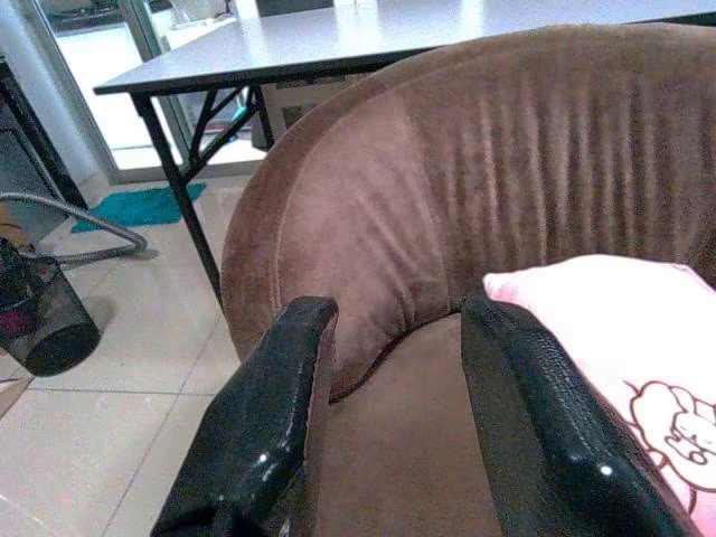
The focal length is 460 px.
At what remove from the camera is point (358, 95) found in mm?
605

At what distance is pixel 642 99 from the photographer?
555mm

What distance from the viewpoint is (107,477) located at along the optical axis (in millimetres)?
945

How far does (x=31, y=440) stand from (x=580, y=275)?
1199mm

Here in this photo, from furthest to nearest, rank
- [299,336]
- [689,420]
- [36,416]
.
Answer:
1. [36,416]
2. [689,420]
3. [299,336]

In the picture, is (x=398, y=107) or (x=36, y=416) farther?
(x=36, y=416)

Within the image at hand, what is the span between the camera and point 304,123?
1.944 feet

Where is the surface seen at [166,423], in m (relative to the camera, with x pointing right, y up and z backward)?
(-0.440, -0.347, -1.028)

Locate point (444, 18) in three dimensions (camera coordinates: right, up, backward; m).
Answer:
(0.158, 0.477, -0.861)

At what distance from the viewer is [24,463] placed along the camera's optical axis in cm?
100.1

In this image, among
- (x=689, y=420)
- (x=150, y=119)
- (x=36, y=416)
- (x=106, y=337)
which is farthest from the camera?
(x=106, y=337)

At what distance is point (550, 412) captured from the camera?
0.06m

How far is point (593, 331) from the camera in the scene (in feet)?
1.40

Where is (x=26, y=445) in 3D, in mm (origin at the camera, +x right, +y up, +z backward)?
(-762, -400, -1037)

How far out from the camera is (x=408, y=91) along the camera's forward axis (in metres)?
0.60

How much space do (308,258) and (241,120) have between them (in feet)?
2.72

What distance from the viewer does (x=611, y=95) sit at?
1.856 ft

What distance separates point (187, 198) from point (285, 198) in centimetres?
55.8

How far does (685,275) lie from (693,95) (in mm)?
217

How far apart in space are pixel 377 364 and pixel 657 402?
0.34 metres

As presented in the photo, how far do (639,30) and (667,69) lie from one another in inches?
2.90

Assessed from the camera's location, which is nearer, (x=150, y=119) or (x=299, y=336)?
(x=299, y=336)

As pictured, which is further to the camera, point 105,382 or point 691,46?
point 105,382
